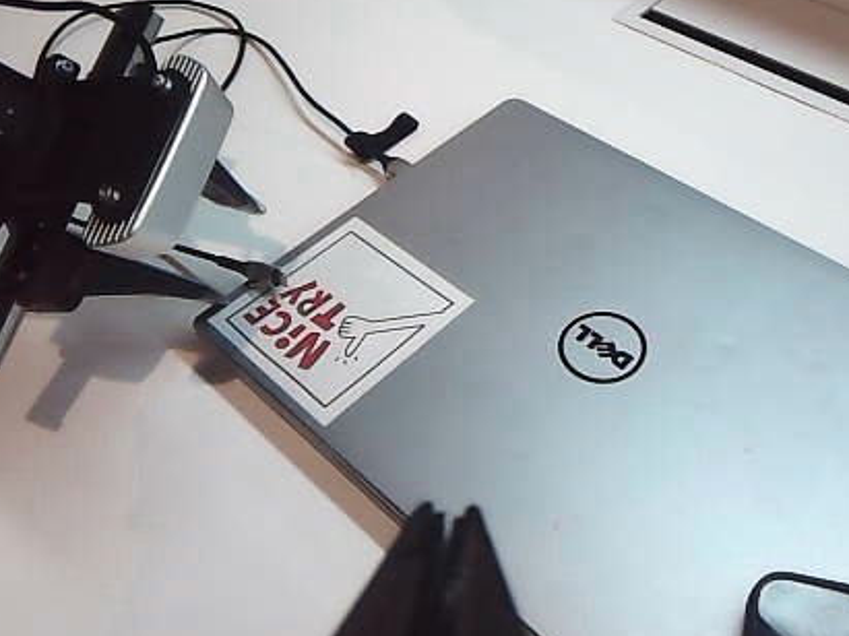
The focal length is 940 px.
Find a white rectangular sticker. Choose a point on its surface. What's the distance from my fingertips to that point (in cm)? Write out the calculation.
Where the fingertips would meet: at (452, 546), depth ≈ 9.6 cm
White rectangular sticker: at (360, 306), depth ≈ 45.3 cm
Forward = object depth − fingertip depth = 45.3 − 9.6 = 35.7 cm
Right of the fingertips ≈ -7.8 cm
Down from the fingertips ≈ 2.4 cm
Straight-line distance = √(forward² + right² + down²) = √(35.7² + (-7.8)² + 2.4²) = 36.6 cm
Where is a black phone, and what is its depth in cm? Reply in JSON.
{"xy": [810, 628], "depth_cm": 33.3}
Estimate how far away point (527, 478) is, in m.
0.38
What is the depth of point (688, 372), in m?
0.42
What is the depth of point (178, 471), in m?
0.41
